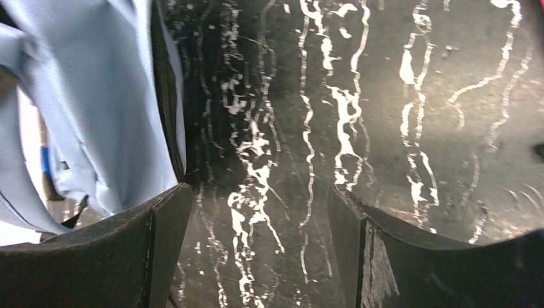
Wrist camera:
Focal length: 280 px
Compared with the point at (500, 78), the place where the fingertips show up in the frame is lower.
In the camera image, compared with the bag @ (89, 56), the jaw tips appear lower.
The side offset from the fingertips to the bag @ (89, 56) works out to 98 mm to the left.
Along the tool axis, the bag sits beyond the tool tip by 67 mm.
